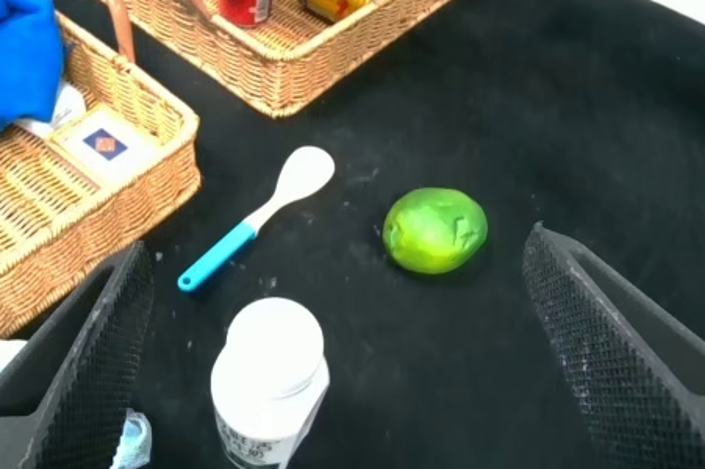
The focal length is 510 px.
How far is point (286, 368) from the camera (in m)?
0.203
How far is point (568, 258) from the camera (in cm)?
10.1
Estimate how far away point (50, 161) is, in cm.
42.0
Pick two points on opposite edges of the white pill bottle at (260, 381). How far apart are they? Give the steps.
Actual span ≈ 5.3 cm
Opposite edges: (214, 363), (320, 406)
Apparent span = √((320 − 214)² + (406 − 363)²) = 114 px
